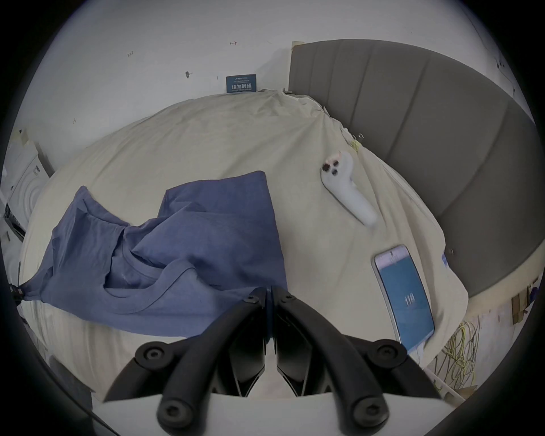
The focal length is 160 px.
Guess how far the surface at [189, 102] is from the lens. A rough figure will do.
about 65 centimeters

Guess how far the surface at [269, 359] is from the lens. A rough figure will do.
about 12 centimeters

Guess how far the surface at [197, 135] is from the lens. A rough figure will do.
about 36 centimeters

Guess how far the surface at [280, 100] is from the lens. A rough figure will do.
about 54 centimeters

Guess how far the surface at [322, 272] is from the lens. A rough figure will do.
about 18 centimeters

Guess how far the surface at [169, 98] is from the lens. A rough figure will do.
about 66 centimeters

